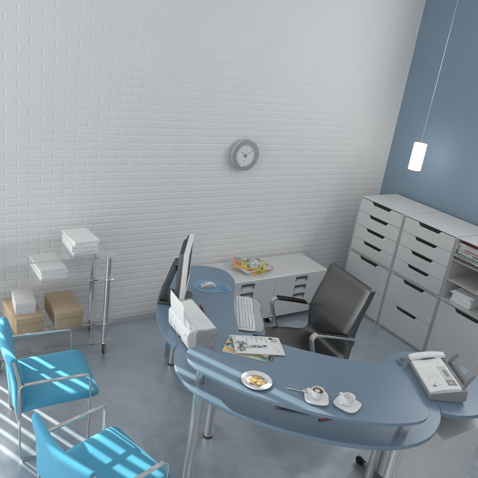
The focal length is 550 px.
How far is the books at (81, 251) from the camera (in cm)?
414.3
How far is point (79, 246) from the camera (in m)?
4.12
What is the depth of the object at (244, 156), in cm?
488.2
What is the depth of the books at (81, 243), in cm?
412.5
